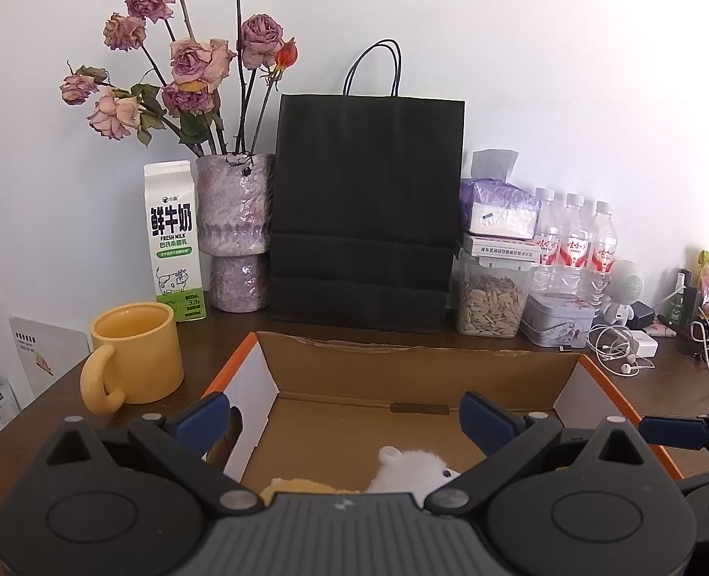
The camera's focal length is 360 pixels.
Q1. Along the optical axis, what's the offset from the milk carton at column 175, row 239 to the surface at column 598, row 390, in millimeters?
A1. Roughly -187 mm.

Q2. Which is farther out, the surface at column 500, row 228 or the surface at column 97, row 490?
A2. The surface at column 500, row 228.

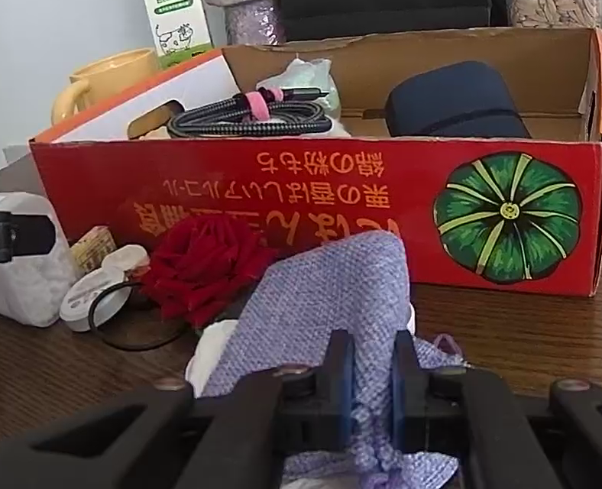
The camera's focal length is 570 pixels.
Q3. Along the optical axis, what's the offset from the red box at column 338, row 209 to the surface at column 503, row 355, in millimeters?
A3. Roughly -43 mm.

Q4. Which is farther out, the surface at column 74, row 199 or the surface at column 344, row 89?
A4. The surface at column 344, row 89.

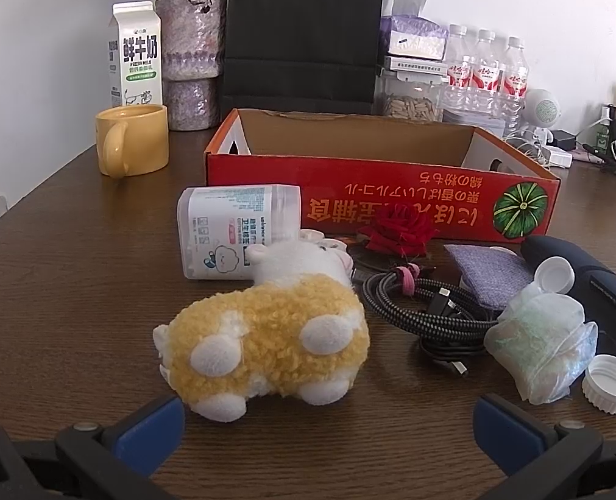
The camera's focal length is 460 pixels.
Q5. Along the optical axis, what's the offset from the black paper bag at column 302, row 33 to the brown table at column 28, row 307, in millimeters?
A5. Roughly -409 mm.

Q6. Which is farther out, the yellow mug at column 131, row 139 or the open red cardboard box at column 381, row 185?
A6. The yellow mug.

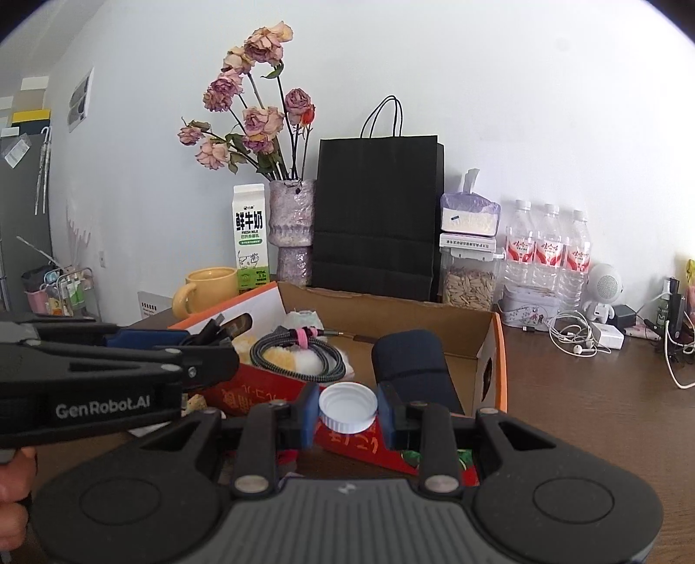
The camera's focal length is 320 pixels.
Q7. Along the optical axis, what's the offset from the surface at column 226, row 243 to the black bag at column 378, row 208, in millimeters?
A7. Roughly -319 mm.

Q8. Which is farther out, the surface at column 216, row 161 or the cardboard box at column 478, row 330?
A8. The surface at column 216, row 161.

